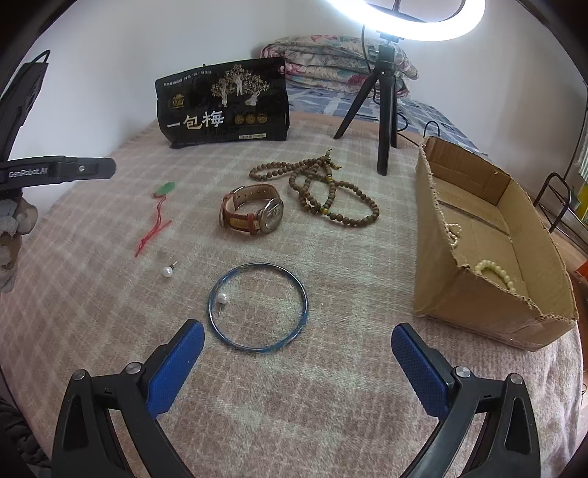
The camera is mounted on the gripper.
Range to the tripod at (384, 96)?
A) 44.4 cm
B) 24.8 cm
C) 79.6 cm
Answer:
B) 24.8 cm
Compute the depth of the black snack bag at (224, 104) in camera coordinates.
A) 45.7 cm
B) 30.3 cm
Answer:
B) 30.3 cm
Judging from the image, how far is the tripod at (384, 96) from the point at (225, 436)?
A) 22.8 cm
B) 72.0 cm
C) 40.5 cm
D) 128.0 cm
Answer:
C) 40.5 cm
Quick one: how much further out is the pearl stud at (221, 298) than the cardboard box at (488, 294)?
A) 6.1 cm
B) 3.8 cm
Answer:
A) 6.1 cm
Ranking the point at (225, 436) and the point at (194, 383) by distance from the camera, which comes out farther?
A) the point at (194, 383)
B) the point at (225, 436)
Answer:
A) the point at (194, 383)
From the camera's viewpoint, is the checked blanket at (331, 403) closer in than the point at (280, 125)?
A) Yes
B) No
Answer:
A) Yes
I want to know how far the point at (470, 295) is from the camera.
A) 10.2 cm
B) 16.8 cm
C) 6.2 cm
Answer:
A) 10.2 cm
